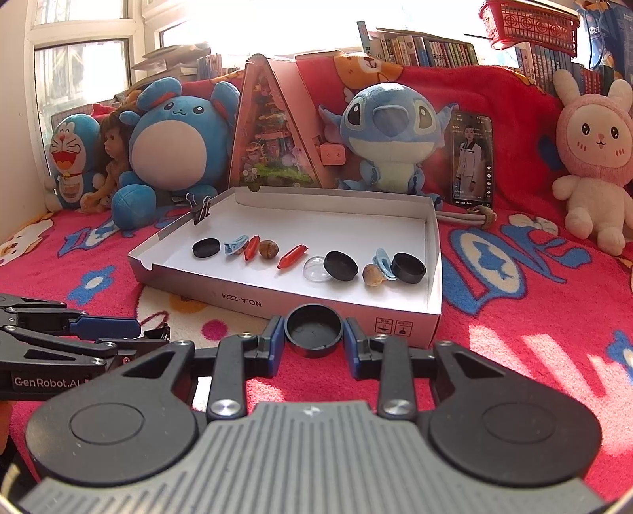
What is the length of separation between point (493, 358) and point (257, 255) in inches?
10.10

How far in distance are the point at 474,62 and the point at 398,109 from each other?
270 mm

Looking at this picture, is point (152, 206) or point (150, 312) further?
point (152, 206)

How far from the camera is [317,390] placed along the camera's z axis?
0.18m

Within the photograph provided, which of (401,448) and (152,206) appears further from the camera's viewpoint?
(152,206)

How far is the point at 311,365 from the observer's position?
19.9cm

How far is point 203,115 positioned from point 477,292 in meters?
0.48

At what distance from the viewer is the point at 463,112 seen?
16.20 inches

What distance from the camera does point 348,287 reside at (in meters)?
0.27

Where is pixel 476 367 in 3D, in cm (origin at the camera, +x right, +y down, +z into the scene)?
(4.8, 3.4, 7.1)

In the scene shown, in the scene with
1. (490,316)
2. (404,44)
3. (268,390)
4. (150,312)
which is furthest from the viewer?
(404,44)

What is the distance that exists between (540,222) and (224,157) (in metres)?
0.54

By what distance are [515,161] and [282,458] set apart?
21.27 inches

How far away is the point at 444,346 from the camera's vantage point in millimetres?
84

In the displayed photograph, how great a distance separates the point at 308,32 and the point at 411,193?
0.56 meters

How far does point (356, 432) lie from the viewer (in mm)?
49

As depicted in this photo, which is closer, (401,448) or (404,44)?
(401,448)

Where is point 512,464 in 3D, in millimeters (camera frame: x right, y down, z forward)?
(35, 38, 32)

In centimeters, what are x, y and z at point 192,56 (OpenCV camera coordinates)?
(-27.2, -44.3, 52.2)

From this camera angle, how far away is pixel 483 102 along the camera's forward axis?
39.7 centimetres

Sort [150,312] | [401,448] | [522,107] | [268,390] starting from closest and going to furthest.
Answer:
[401,448]
[268,390]
[150,312]
[522,107]

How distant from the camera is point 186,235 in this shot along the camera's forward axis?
0.36 metres

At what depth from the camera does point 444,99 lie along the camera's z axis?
0.42 m
